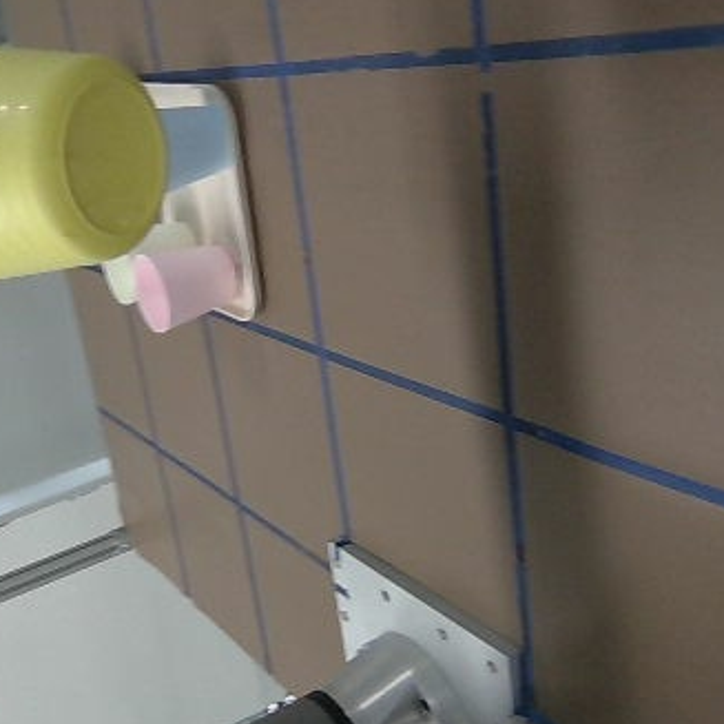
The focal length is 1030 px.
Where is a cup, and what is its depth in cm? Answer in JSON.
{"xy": [184, 282], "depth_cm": 96.5}
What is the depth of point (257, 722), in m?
0.855
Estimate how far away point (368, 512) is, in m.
0.923
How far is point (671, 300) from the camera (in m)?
0.545
